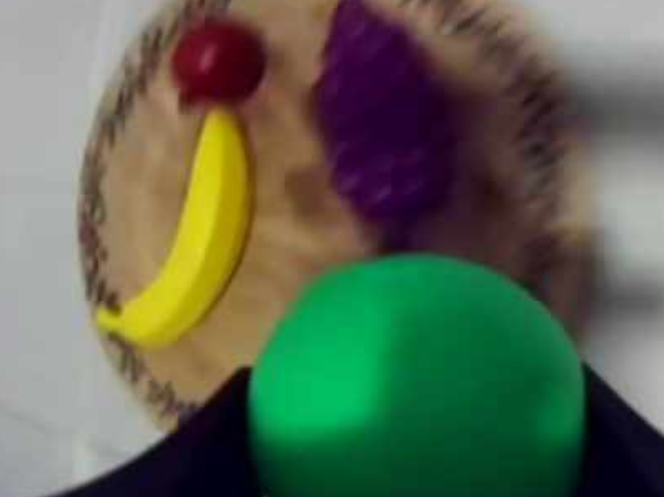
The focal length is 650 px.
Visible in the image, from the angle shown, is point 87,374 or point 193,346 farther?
point 87,374

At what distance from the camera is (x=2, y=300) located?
1.462 ft

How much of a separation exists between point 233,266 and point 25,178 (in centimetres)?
19.3

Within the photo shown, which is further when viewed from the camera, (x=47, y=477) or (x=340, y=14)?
(x=47, y=477)

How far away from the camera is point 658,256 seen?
27.9 cm

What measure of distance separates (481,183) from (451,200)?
17 millimetres

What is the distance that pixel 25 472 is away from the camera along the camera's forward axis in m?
0.448

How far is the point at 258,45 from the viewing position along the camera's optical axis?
33.7 centimetres

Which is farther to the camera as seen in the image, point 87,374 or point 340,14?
point 87,374

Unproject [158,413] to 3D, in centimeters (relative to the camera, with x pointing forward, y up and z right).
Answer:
(37.8, -9.9, -10.8)

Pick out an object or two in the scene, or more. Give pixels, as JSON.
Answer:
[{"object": "pear", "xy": [418, 404]}]

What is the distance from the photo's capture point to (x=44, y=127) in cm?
41.9

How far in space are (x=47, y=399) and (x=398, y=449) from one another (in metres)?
0.413

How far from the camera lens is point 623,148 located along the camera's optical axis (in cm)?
28.3

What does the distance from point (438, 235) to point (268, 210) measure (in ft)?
0.314

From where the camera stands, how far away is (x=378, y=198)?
28.0 centimetres

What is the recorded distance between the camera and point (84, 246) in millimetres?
398

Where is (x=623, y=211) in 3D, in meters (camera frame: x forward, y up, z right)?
(0.284, 0.017, 0.137)
